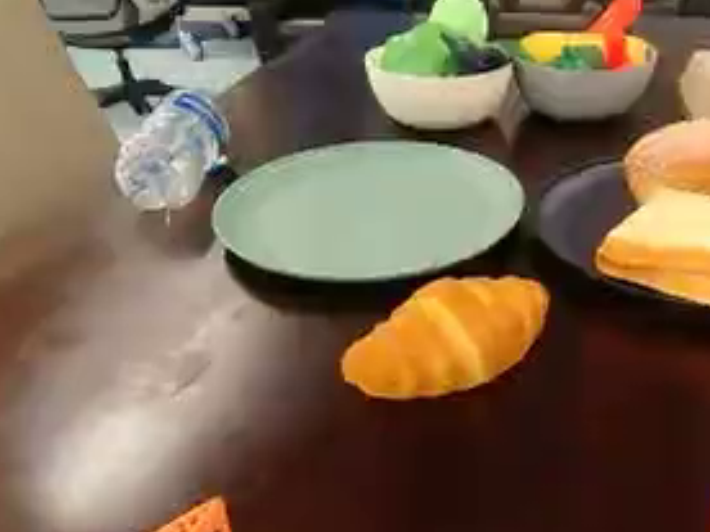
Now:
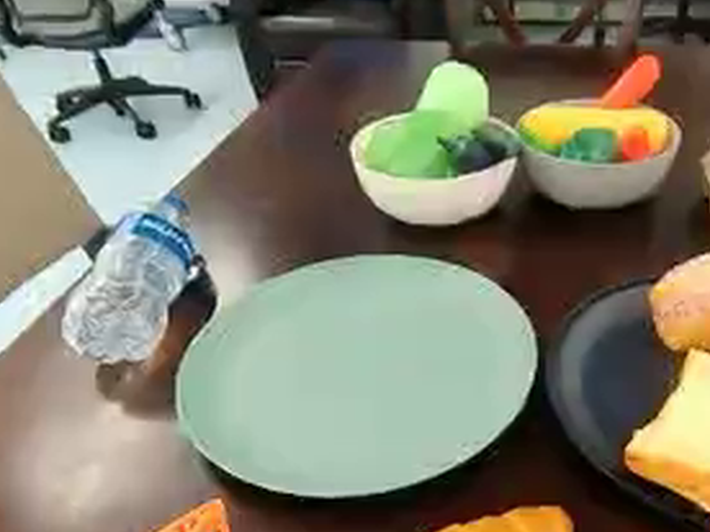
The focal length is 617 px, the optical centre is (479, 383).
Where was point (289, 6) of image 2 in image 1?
[304, 13]
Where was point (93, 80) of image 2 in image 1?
[115, 81]
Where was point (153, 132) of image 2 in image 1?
hidden
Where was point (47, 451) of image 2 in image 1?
[101, 259]
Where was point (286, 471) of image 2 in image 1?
[307, 265]
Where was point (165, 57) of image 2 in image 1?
[185, 65]
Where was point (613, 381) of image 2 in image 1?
[589, 217]
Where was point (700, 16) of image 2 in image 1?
hidden
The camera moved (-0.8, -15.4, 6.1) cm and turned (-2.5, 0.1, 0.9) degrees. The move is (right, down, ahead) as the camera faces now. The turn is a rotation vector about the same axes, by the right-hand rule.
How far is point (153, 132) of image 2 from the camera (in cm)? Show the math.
Same point in image 1: hidden, so can't triangulate
Depth ≈ 265.5 cm
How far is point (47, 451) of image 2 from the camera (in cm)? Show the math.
Same point in image 1: (101, 259)
Lens distortion: small
Corrected for the turn = (101, 259) rotated by (2.5, -0.1, -0.9) degrees = (94, 237)
Parallax in y = 237 - 451 = -214 px
Pixels from centre = 237 - 383 = -146 px
Depth = (focal length · move down - pixels from centre · move ahead) / parallax = (617 · (-15.4) - (-146) · 6.1) / (-214) = (-9501.8 - (-890.6)) / (-214) = -8611.2 / (-214) = 40.2 cm
